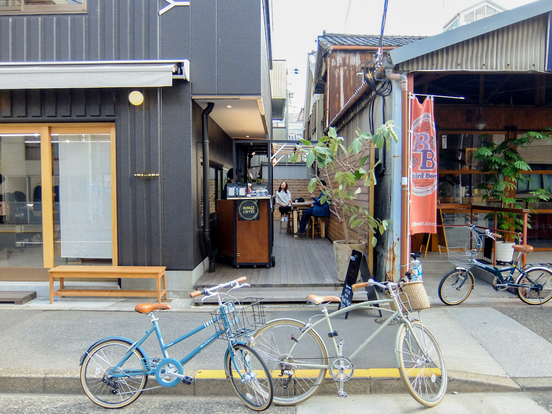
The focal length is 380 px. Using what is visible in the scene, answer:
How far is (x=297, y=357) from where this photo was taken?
3.20 m

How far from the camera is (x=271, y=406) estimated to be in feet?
10.7

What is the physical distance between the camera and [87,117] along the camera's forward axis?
5.93 metres

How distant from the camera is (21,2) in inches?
234

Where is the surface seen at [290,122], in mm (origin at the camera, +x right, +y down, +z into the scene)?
(1572, -8874, 39656)

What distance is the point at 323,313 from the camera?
3416 millimetres

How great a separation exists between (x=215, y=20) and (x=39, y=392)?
5.33 m

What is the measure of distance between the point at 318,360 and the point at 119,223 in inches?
160

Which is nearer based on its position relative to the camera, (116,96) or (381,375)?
(381,375)

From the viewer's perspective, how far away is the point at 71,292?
18.9ft

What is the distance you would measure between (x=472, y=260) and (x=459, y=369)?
2.31 metres

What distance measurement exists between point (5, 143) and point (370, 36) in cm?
1161

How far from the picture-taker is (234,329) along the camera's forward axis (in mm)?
3133

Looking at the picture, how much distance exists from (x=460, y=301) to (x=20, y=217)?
7061mm

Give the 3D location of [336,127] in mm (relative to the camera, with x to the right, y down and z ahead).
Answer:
(1739, -2299, 10930)

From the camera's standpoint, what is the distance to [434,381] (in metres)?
3.25

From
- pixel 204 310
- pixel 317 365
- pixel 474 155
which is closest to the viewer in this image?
pixel 317 365

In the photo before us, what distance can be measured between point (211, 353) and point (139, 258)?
99.9 inches

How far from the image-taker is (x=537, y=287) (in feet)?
17.5

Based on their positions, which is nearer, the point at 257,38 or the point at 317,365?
the point at 317,365

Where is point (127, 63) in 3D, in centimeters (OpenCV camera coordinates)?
(-226, -218, 573)

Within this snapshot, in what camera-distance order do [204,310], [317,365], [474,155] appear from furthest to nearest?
[474,155], [204,310], [317,365]
